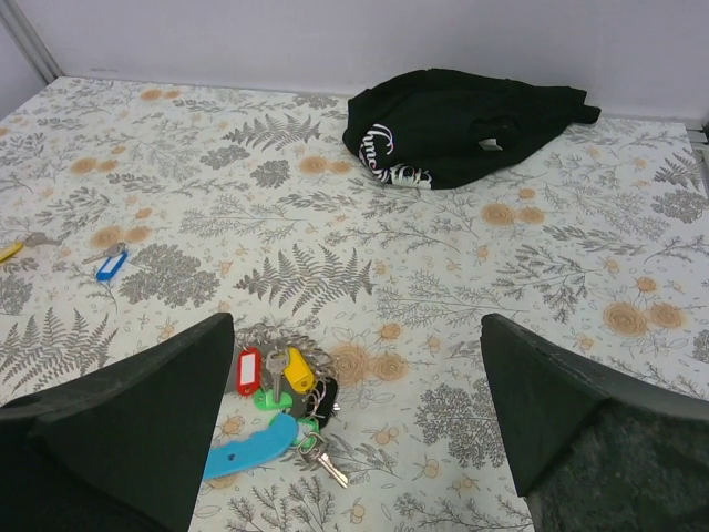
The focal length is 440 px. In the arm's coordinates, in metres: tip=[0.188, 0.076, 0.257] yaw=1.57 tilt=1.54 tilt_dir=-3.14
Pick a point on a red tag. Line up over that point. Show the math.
Red tag: at (248, 371)
Where the gripper would land: (386, 490)
Gap right in the picture ≈ -0.125 m
Gap up in the picture ≈ 0.102 m
Picture right, in the arm's axes = (cos(yaw), sin(yaw)) = (cos(1.57), sin(1.57)) = (0.001, 1.000)
Picture up, in the arm's axes = (-sin(yaw), cos(yaw)) = (-1.000, 0.001)
Move = gap right × picture right + gap up × picture up = -0.125 × (0.001, 1.000) + 0.102 × (-1.000, 0.001) = (-0.102, -0.125) m
Goal = tip + move = (0.188, 0.076) + (-0.102, -0.125) = (0.086, -0.049) m
Distance to move = √((-0.102)² + (-0.125)²) = 0.161 m
Lined up to begin with (within 0.02 m)? 0.161 ≥ 0.02, so no
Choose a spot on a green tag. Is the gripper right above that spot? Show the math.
Green tag: at (266, 397)
Where the gripper would land: (386, 490)
Gap right in the picture ≈ -0.106 m
Gap up in the picture ≈ 0.078 m
Picture right, in the arm's axes = (cos(yaw), sin(yaw)) = (cos(1.57), sin(1.57)) = (0.001, 1.000)
Picture up, in the arm's axes = (-sin(yaw), cos(yaw)) = (-1.000, 0.001)
Move = gap right × picture right + gap up × picture up = -0.106 × (0.001, 1.000) + 0.078 × (-1.000, 0.001) = (-0.078, -0.106) m
Goal = tip + move = (0.188, 0.076) + (-0.078, -0.106) = (0.110, -0.030) m
Distance to move = √((-0.078)² + (-0.106)²) = 0.132 m
Lined up (within 0.02 m)? 0.132 ≥ 0.02, so no
